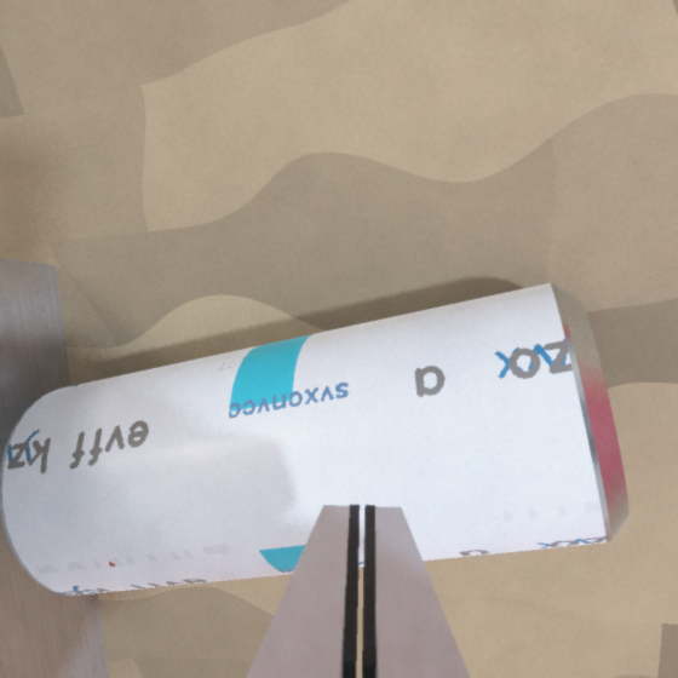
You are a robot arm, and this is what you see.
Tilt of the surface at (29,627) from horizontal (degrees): 90°
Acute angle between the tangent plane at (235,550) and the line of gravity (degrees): 82°
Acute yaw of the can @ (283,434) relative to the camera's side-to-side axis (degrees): 18°
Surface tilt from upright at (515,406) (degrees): 54°
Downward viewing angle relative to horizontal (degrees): 61°
